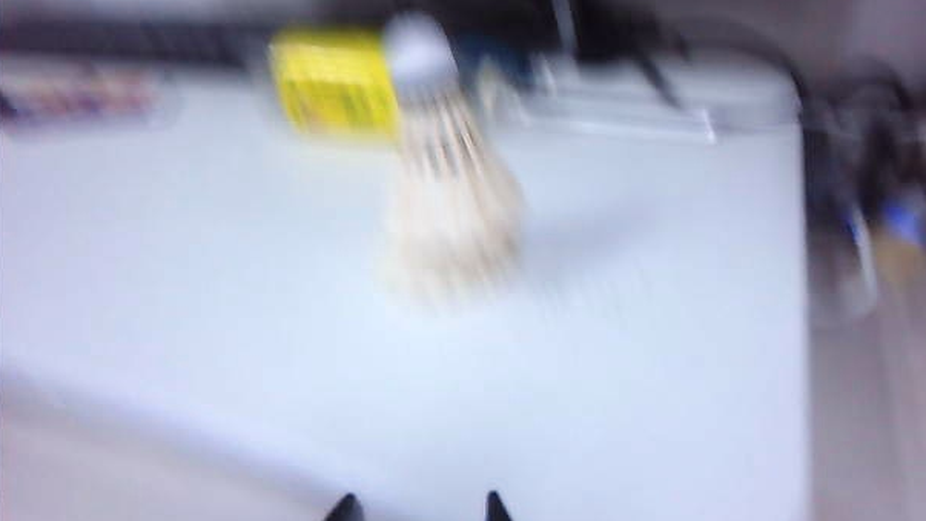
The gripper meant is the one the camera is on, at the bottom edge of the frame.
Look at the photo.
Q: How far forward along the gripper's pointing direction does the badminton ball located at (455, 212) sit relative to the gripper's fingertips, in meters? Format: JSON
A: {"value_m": 0.178}
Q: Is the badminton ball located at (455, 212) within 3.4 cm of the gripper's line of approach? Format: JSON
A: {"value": false}
